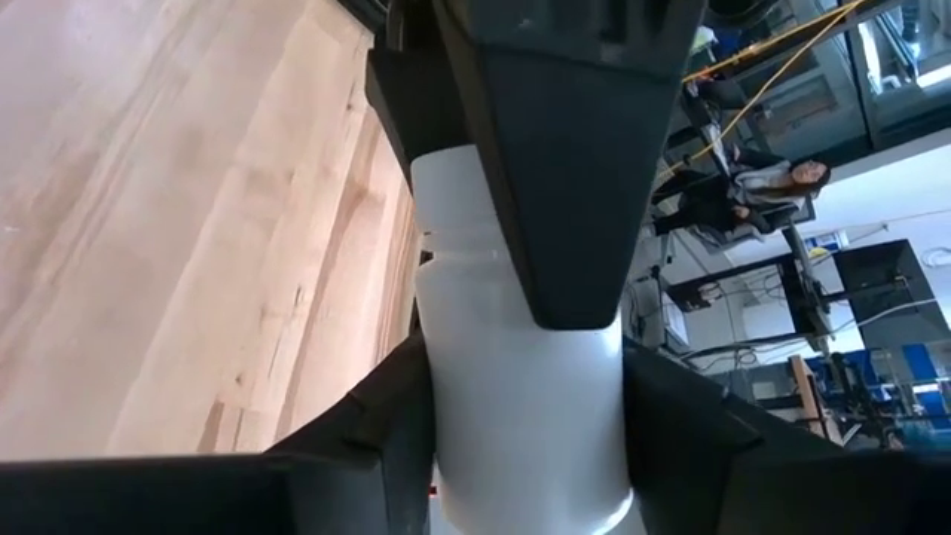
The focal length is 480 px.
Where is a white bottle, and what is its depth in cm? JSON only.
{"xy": [526, 379], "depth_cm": 7.8}
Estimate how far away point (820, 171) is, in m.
2.774
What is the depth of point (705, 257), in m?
3.405
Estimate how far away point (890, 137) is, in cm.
364.8
